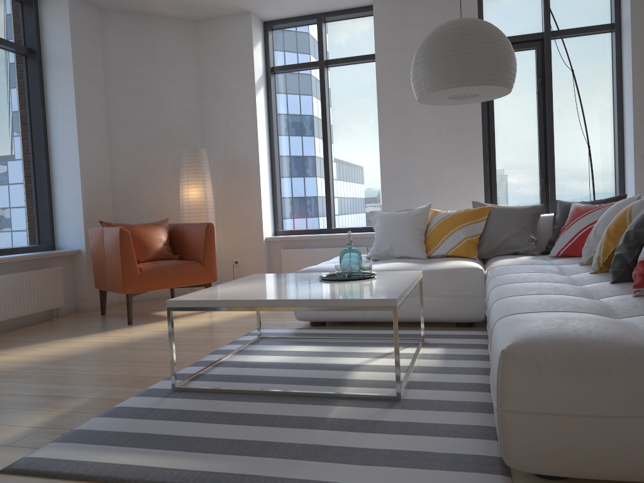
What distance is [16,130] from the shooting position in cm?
512

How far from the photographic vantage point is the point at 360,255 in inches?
127

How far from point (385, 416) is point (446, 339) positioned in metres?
1.34

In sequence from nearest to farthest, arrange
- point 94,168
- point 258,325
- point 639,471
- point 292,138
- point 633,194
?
point 639,471 → point 258,325 → point 633,194 → point 94,168 → point 292,138

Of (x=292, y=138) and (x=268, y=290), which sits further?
(x=292, y=138)

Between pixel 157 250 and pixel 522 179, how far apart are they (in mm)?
3666

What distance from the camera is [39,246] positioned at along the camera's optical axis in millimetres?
5184

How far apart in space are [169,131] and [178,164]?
364mm

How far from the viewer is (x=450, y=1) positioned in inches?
211

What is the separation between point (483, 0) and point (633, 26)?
1.46 m

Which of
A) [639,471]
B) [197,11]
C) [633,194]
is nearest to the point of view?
[639,471]

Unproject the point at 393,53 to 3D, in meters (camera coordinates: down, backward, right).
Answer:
(-1.86, -5.53, 0.71)

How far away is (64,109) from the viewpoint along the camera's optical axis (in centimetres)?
525

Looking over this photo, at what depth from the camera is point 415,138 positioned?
5519mm

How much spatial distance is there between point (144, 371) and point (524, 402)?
217 cm

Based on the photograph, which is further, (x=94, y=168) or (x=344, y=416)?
(x=94, y=168)

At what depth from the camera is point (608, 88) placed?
5448 millimetres

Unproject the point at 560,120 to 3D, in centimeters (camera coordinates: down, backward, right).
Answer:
(-121, -558, 238)

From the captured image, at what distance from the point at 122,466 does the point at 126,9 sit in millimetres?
5106

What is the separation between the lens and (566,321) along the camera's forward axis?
1.75 meters

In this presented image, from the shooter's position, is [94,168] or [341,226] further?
[341,226]

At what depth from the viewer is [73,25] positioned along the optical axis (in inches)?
206

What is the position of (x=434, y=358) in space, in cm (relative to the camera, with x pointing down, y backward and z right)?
(63, -298, 60)
